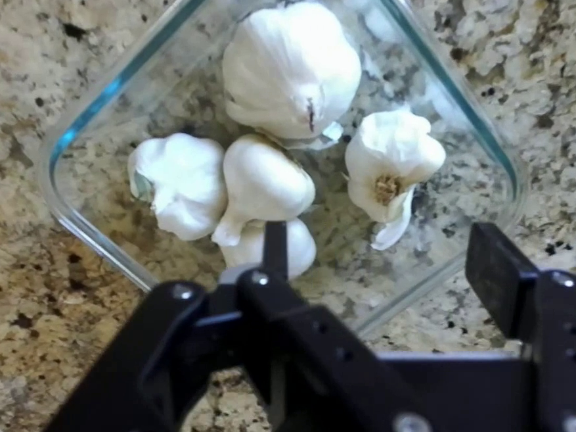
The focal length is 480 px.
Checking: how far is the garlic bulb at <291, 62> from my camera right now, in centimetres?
20.0
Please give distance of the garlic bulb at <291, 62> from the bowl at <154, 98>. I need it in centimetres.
8.6
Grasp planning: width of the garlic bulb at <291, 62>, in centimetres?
6.2
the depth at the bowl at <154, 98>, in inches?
9.8
